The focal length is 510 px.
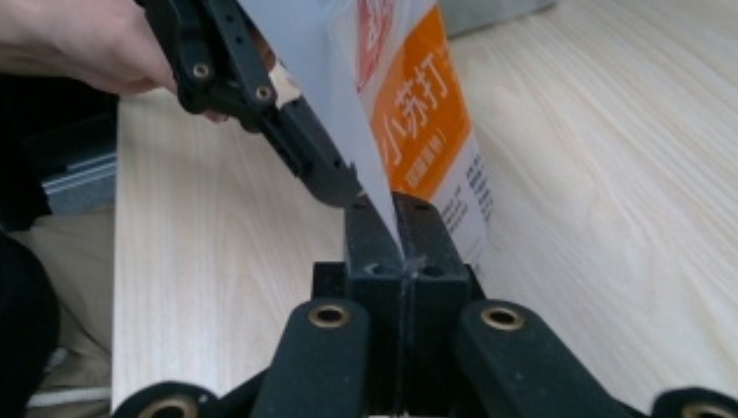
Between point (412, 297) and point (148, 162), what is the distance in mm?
295

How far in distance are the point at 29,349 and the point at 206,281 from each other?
176 mm

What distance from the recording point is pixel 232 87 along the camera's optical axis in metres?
0.18

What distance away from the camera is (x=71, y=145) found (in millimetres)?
1268

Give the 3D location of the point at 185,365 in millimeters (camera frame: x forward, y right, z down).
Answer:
(230, -85, 72)

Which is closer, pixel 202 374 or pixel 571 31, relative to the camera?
pixel 202 374

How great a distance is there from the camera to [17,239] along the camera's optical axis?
0.41 metres

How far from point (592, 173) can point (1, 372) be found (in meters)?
0.37

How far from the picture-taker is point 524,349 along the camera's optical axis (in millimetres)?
65

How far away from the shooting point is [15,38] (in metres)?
0.27

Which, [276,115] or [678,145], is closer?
[276,115]

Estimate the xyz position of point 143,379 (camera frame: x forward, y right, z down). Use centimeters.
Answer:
(22.8, -10.4, 7.8)

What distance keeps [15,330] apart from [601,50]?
0.43 m

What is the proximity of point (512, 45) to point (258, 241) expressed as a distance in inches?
8.79

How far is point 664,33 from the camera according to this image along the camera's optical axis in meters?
0.34

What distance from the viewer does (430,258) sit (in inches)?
3.22

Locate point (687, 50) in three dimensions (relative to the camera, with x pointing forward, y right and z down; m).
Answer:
(0.329, 0.200, -0.100)

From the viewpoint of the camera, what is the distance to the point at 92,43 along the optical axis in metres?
0.24

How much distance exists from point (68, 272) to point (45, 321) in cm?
4.6

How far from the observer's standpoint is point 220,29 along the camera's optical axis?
0.588ft

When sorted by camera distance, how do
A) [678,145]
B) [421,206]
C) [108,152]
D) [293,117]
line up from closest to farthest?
[421,206] < [293,117] < [678,145] < [108,152]

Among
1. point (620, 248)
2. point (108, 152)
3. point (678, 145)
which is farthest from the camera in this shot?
point (108, 152)

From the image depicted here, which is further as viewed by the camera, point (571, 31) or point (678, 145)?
point (571, 31)
